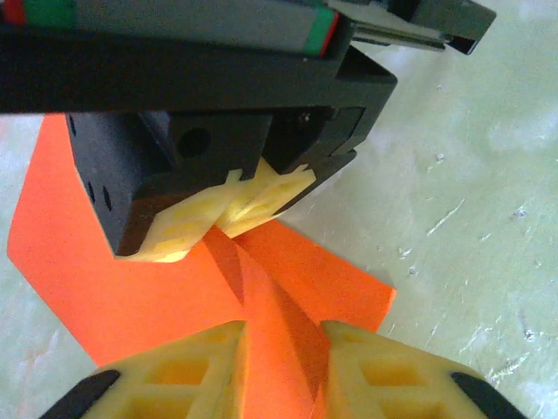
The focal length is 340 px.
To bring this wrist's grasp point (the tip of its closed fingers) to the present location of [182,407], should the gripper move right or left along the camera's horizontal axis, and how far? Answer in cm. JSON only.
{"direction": "left", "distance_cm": 1.7}

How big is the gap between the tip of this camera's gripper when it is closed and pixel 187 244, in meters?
0.034

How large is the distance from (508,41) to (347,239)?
0.095 meters

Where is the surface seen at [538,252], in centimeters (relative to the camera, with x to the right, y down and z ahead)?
(8.2, 1.4, 10.8)

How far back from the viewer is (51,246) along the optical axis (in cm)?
19.2

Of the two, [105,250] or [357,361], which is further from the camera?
[105,250]

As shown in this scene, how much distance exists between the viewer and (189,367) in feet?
0.235

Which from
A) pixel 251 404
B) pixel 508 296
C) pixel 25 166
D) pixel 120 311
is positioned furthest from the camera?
pixel 25 166

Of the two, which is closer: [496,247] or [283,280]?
[496,247]

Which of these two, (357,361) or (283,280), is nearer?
(357,361)

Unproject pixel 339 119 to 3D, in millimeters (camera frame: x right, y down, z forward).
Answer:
(12, -18, 68)

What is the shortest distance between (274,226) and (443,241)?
64mm

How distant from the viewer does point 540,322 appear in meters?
0.103

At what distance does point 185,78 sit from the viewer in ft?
0.135

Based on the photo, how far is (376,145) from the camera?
0.136m

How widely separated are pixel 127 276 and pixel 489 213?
157mm

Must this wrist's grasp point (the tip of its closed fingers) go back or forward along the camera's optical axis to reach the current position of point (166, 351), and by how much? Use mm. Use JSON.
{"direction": "back", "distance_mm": 23}

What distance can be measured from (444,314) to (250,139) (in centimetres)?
9.3

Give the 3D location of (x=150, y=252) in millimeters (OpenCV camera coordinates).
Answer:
(-33, 11, 88)

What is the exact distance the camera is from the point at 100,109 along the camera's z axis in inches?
1.52

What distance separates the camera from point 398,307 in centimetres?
11.9

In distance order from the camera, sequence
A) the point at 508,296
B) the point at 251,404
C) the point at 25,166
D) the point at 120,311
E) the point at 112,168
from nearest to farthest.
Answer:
the point at 112,168 → the point at 508,296 → the point at 251,404 → the point at 120,311 → the point at 25,166

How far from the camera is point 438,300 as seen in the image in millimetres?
115

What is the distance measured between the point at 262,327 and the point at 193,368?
6.5 cm

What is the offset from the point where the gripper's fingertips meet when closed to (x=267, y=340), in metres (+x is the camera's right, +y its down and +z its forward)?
(-0.006, 0.021, 0.037)

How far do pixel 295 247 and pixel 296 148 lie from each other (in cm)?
7.1

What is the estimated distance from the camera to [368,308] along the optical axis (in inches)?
4.82
